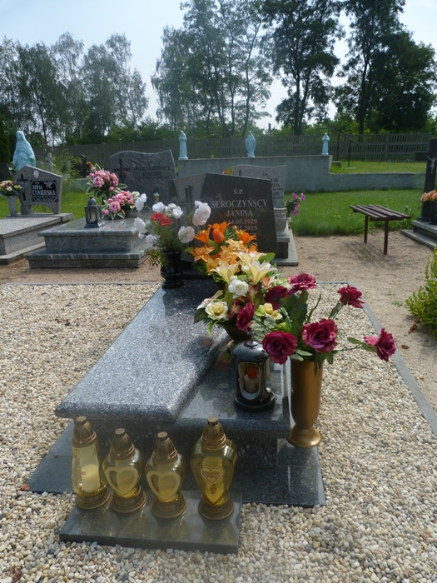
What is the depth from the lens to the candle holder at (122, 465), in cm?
125.4
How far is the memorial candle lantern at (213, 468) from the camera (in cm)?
135.8
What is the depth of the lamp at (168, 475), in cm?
138.0
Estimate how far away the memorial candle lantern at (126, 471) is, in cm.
125.4
